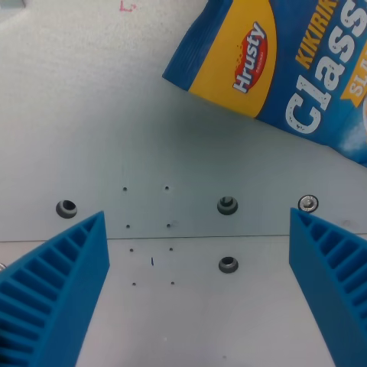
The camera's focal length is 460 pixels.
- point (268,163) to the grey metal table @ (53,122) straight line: 18 cm
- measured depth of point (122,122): 38 cm
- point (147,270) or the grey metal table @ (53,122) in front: the grey metal table @ (53,122)
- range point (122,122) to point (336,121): 17 cm
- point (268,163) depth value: 40 cm
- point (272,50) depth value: 33 cm
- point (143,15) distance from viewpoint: 35 cm
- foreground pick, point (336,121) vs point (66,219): point (336,121)
